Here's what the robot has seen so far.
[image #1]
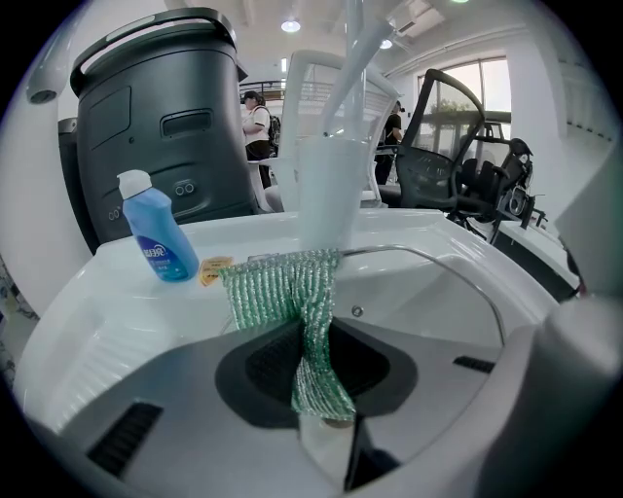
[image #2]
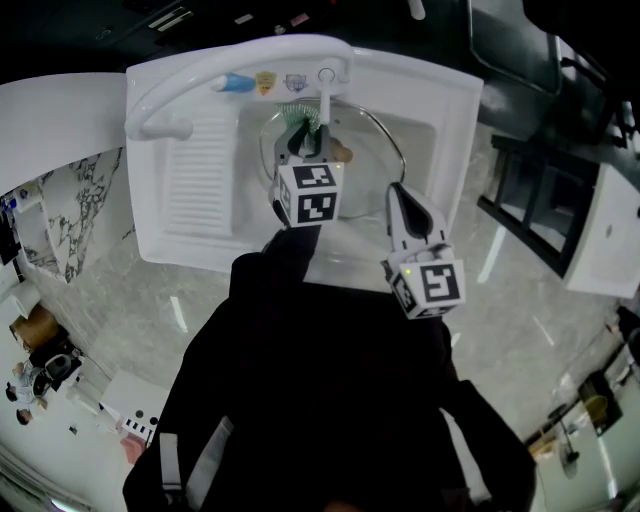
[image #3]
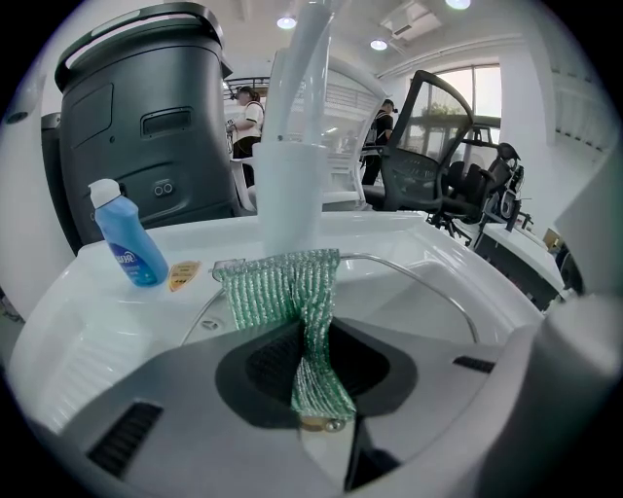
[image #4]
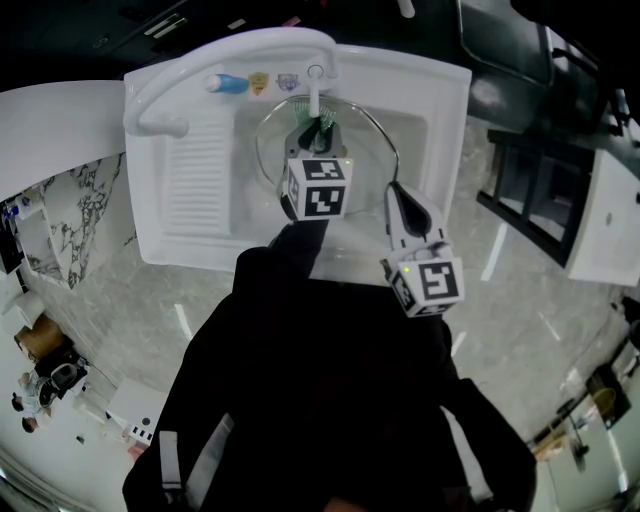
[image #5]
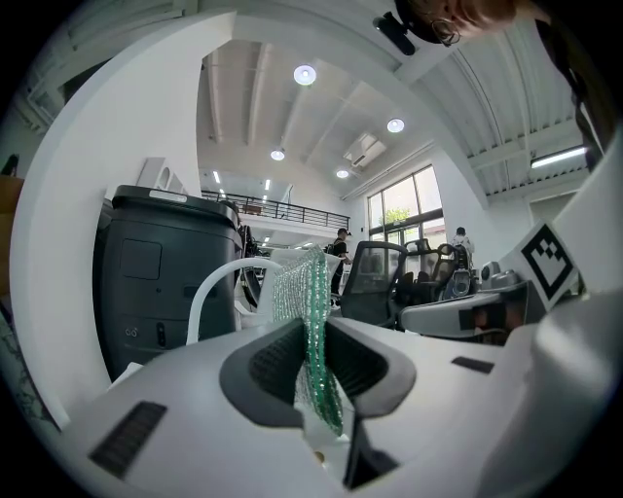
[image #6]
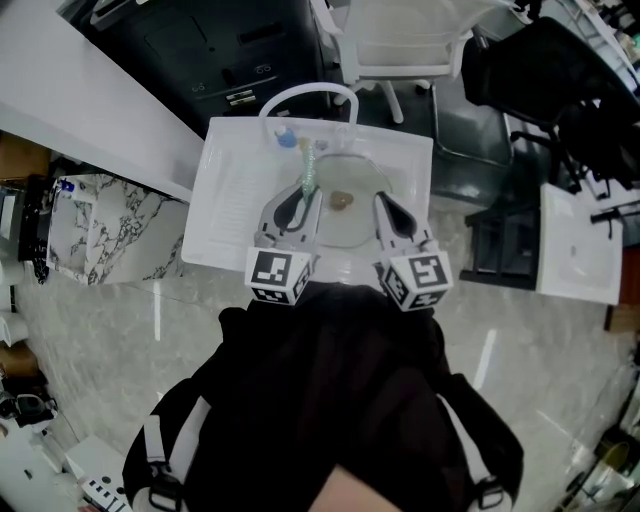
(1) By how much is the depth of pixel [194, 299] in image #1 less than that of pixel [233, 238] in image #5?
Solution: 0.463 meters.
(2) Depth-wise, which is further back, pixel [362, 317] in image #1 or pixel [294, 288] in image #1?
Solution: Pixel [362, 317] in image #1.
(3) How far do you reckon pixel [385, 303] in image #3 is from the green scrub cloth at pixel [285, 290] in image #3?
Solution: 0.140 meters.
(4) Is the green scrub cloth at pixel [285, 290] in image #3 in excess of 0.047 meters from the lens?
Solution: Yes.
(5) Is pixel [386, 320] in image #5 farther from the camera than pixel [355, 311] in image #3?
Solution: Yes.
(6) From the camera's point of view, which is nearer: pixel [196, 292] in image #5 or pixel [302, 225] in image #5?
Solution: Pixel [196, 292] in image #5.
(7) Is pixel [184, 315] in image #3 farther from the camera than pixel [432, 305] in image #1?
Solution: No.
